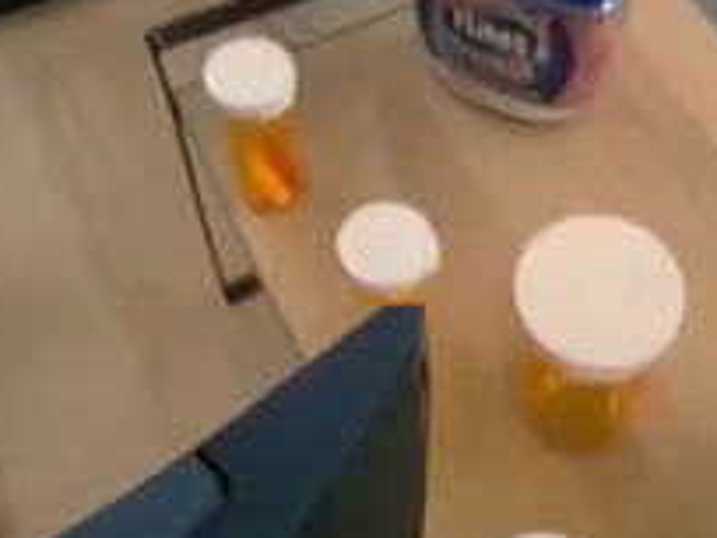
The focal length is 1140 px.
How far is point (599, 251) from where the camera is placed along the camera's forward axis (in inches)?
11.90

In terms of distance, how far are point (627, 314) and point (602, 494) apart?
70 mm

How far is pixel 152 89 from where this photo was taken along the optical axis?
618 millimetres

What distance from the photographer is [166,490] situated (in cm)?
7.3

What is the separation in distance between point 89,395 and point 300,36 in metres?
0.197

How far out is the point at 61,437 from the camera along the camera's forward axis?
20.61 inches

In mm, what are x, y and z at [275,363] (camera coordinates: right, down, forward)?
(-35, 42, 535)

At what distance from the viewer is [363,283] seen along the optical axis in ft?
1.022

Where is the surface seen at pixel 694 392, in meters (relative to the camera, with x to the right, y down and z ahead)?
(0.106, 0.039, 0.352)

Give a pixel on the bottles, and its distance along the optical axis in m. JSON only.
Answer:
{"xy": [595, 321], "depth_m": 0.292}

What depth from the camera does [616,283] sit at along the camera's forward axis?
11.69 inches

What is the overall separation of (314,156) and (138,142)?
0.714 ft

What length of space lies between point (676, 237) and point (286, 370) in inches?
8.44

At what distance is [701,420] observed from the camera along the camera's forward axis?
1.140ft

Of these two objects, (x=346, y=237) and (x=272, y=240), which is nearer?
(x=346, y=237)

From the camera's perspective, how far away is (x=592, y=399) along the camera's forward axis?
1.033 feet
